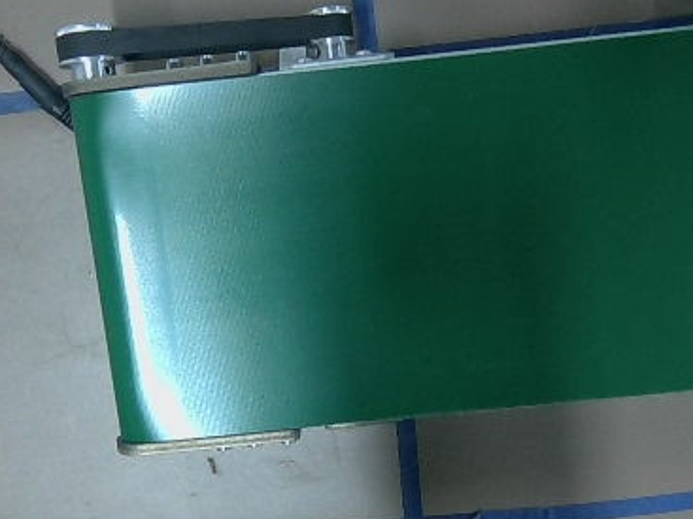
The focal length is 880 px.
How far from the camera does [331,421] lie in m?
0.371

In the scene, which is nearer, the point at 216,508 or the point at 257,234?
the point at 257,234

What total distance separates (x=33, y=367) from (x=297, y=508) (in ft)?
0.509

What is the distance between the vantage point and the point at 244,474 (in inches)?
17.71

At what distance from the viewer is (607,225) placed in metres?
0.367

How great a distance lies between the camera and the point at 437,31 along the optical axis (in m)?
0.427

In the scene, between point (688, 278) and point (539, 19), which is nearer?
point (688, 278)

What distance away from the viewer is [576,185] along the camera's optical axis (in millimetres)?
365

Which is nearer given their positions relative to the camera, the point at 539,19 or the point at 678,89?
the point at 678,89

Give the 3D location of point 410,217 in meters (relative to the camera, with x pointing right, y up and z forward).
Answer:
(0.026, 0.017, 0.365)

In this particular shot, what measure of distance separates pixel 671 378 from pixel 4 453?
32.8cm

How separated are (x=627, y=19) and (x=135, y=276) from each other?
260 millimetres

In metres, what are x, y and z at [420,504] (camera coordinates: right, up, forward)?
(0.039, -0.129, 0.454)

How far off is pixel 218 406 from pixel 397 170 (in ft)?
0.410

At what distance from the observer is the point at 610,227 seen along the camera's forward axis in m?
0.367

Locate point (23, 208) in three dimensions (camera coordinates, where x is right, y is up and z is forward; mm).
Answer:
(-160, 25, 432)

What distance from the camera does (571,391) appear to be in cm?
37.2

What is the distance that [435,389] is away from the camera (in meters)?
0.371

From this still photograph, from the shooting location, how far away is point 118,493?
1.475 ft

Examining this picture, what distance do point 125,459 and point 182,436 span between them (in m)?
0.094

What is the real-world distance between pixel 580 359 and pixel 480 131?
0.344 ft
